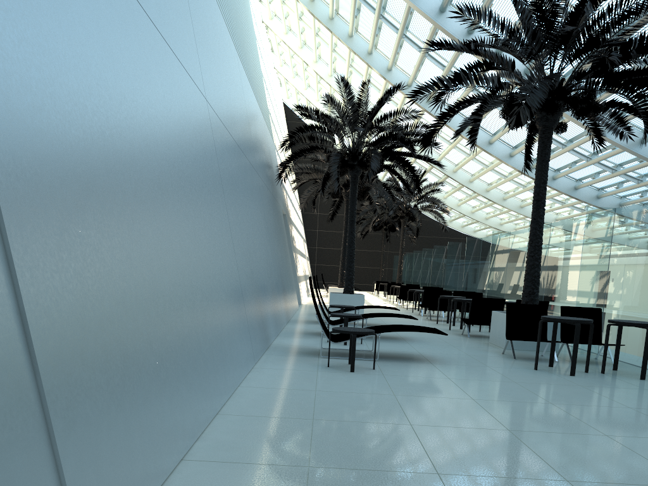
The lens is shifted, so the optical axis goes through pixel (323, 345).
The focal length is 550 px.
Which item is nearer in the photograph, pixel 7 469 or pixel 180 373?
pixel 7 469

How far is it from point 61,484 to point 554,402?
5.05 meters

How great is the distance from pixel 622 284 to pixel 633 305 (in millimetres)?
544

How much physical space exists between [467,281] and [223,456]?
16117mm

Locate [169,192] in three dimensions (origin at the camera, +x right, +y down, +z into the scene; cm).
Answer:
(-119, -118, 426)

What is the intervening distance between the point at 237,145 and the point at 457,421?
628 centimetres

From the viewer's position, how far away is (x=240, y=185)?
8.48m

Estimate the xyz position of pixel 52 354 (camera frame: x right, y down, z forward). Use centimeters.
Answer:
(-105, 3, 213)

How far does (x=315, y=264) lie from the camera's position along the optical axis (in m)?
40.6

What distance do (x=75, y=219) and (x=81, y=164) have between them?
350 millimetres

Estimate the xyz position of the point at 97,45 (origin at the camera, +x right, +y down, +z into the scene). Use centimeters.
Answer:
(-131, -173, 318)

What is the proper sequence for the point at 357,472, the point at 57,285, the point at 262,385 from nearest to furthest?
the point at 57,285 < the point at 357,472 < the point at 262,385

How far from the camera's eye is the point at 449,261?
69.6ft

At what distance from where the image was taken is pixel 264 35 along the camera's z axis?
26.3 metres

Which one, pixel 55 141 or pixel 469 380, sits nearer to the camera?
pixel 55 141

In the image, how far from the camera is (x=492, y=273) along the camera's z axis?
615 inches

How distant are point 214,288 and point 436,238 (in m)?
36.9

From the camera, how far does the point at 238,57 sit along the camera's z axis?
38.3ft

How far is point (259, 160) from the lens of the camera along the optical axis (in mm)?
12468

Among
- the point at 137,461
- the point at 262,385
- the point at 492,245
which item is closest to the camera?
the point at 137,461

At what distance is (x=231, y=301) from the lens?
611cm

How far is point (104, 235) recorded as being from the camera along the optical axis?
9.29ft

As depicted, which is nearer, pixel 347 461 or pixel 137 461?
pixel 137 461
